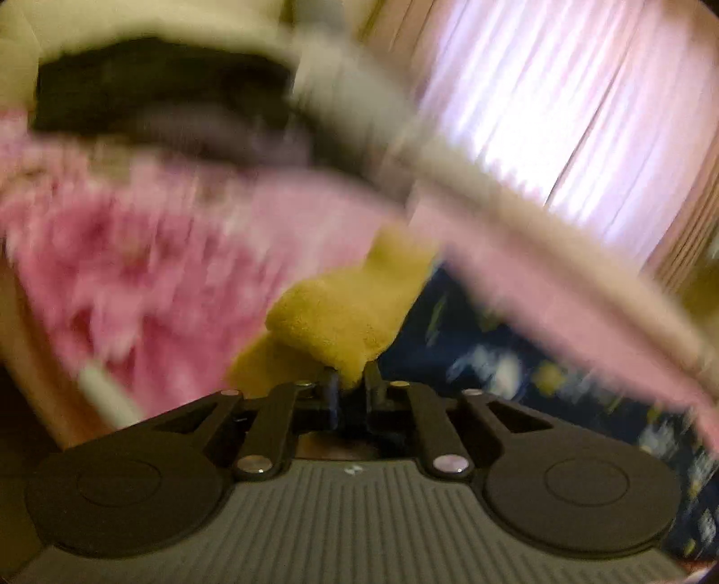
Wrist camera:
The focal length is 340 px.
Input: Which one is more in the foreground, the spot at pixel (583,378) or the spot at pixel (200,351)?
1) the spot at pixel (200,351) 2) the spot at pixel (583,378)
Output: 1
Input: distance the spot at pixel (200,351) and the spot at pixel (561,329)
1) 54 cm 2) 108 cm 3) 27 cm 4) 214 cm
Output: 1
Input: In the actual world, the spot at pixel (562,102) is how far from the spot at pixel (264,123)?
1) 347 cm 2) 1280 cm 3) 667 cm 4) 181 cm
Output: 4
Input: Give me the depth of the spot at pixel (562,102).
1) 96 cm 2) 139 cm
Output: 2
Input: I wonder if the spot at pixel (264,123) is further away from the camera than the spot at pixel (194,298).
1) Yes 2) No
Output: 1
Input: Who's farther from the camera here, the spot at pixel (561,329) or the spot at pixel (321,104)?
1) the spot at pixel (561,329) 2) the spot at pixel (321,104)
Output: 2
